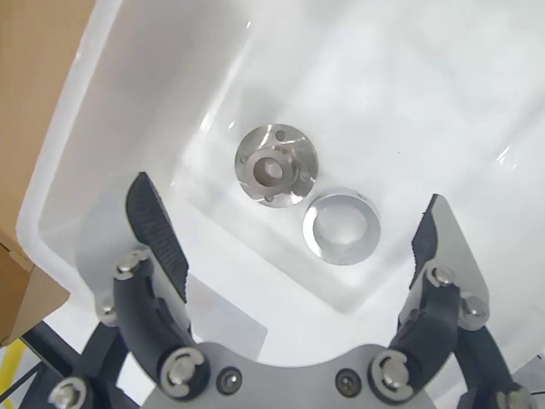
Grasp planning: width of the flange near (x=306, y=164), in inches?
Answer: about 2.1 in
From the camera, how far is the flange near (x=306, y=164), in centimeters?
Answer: about 17.9 cm
